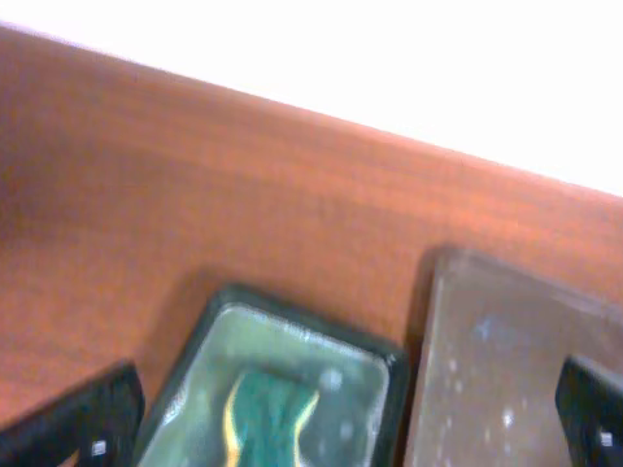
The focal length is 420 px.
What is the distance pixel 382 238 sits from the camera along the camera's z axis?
0.496 m

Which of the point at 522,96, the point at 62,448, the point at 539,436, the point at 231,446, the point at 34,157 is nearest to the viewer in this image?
the point at 62,448

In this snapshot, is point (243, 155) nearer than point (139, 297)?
No

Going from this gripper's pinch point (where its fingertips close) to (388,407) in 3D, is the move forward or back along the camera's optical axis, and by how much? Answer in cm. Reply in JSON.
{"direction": "forward", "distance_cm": 28.3}

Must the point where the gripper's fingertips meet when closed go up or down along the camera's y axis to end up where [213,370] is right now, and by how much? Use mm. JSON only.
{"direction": "down", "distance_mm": 85}

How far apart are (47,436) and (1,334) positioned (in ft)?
1.201

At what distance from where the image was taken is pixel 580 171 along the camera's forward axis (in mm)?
610

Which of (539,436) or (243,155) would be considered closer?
(539,436)

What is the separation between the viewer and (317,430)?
36.2 centimetres

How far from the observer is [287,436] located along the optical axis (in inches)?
12.98

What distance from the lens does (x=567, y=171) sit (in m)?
0.615

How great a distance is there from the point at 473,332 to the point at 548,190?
29.9 cm

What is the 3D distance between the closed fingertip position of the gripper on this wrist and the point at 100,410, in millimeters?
50

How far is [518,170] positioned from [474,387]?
36.0 cm

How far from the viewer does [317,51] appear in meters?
0.529

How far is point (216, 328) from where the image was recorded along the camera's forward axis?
396 mm

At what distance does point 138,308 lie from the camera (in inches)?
15.66

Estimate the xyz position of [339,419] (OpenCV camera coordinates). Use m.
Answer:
(0.025, 0.164, 0.370)

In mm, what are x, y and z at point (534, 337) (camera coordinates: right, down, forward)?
(252, 119, 454)

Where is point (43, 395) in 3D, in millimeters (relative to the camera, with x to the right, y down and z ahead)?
(-207, 126, 347)

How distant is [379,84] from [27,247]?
0.432 m

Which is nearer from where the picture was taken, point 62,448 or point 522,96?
point 62,448

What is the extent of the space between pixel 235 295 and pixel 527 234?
392 millimetres

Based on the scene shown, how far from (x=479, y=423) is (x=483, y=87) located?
0.402 metres

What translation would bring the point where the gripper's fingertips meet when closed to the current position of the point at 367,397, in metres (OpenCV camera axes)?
(0.044, 0.117, 0.289)

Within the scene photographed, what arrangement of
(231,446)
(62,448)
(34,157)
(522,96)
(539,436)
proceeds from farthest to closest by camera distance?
(522,96) > (34,157) > (539,436) > (231,446) > (62,448)

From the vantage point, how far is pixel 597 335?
0.472 metres
